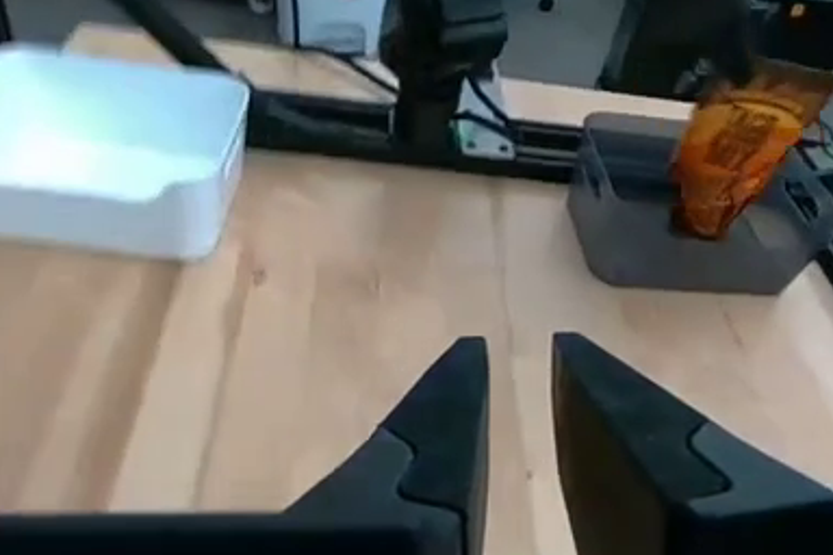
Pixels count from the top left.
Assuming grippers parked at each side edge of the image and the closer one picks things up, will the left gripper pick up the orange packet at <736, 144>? No
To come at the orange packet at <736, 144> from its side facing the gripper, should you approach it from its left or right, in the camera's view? Left
